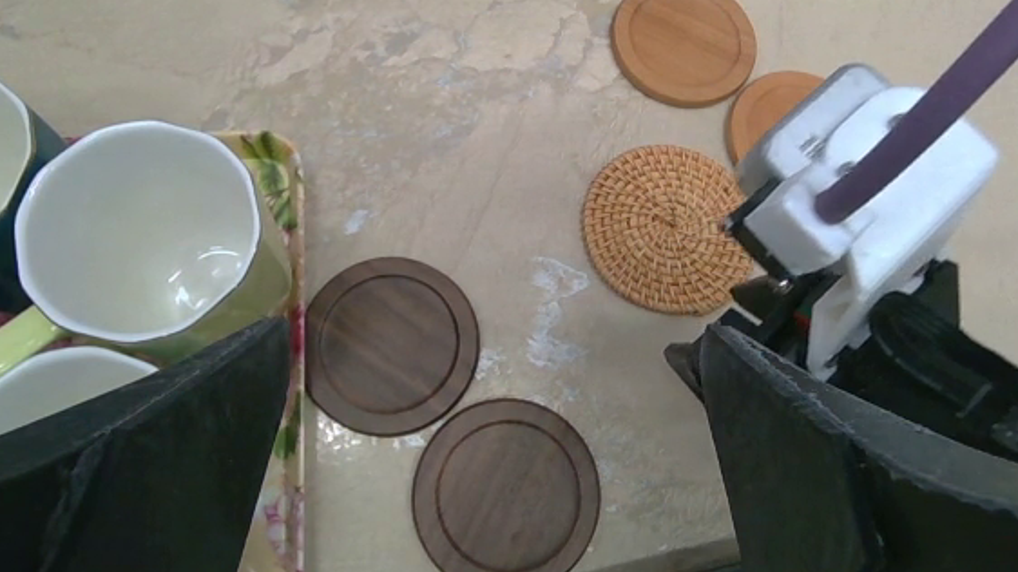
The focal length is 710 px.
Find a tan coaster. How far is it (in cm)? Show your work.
Pixel: (685, 37)
Edges: (613, 41), (754, 41)
Size in the image = 754 − 613 = 141 px
Real size ≈ 9.0 cm
Depth = focal length × real size ÷ size in the image = 710 × 9.0 ÷ 141 = 45.3 cm
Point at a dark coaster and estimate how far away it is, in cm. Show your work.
Pixel: (508, 496)
Edges: (413, 497), (598, 497)
Size in the image = 598 − 413 = 185 px
Real size ≈ 8.8 cm
Depth = focal length × real size ÷ size in the image = 710 × 8.8 ÷ 185 = 33.8 cm
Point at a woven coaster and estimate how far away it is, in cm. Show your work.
Pixel: (656, 209)
Edges: (667, 145), (667, 312)
Size in the image = 312 − 145 = 167 px
Real size ≈ 9.7 cm
Depth = focal length × real size ÷ size in the image = 710 × 9.7 ÷ 167 = 41.2 cm
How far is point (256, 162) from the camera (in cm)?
38.0
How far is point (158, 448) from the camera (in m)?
0.09
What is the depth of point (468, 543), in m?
0.33
